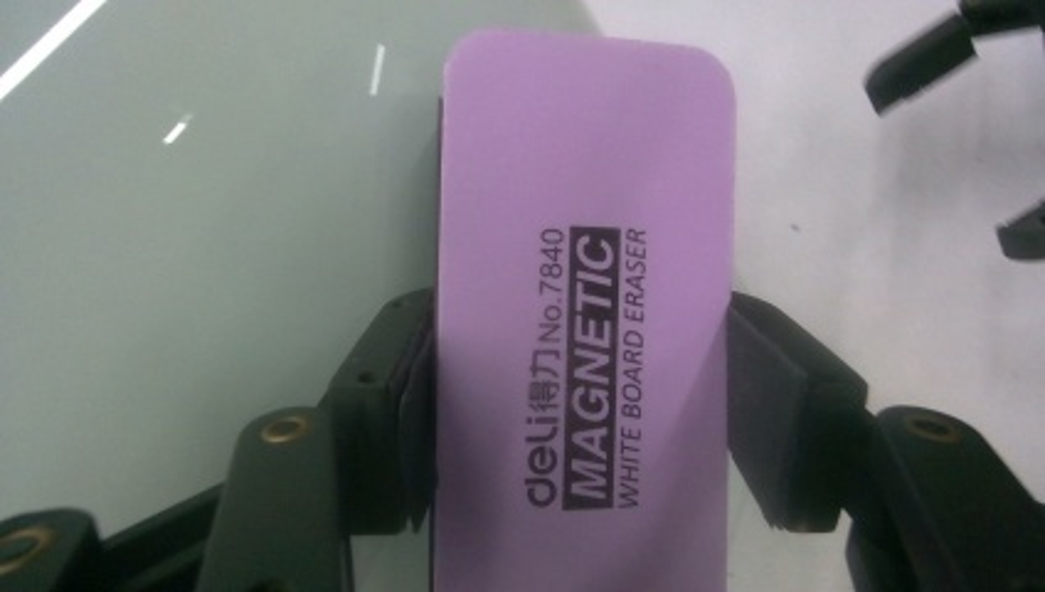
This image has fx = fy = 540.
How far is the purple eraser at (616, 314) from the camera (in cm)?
8.4
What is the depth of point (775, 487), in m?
0.073
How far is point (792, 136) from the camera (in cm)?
30.5
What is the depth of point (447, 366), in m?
0.079
